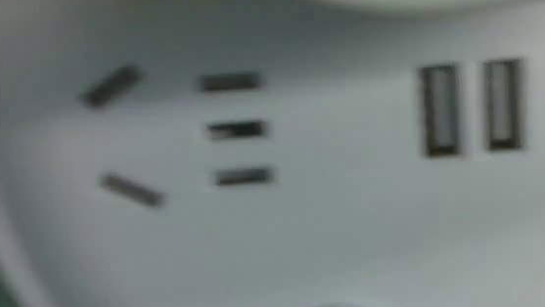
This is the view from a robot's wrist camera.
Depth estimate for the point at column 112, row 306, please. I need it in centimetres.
About 12 centimetres
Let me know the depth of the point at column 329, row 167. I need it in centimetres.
About 12 centimetres
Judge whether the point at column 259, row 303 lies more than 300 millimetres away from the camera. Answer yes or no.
No
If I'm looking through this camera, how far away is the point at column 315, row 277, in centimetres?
About 12 centimetres
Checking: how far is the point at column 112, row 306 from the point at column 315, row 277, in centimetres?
About 3 centimetres
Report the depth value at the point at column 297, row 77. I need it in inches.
About 5 inches
